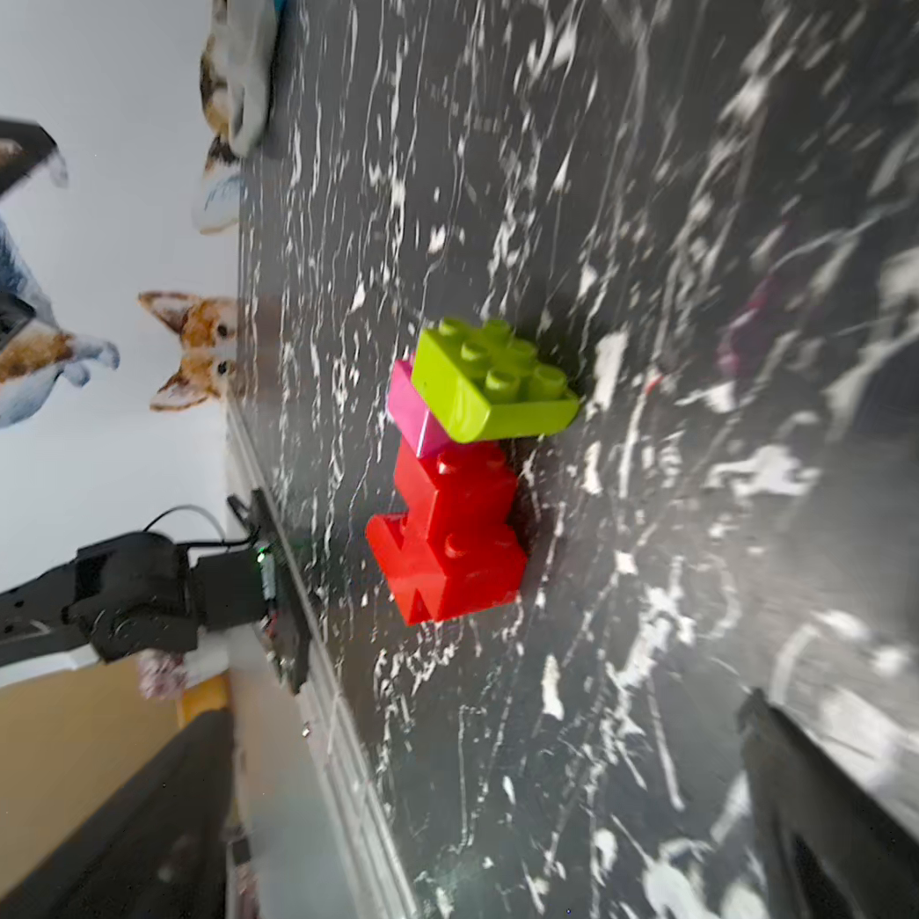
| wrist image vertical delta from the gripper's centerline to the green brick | Up 0.02 m |
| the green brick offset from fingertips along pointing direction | 0.08 m |
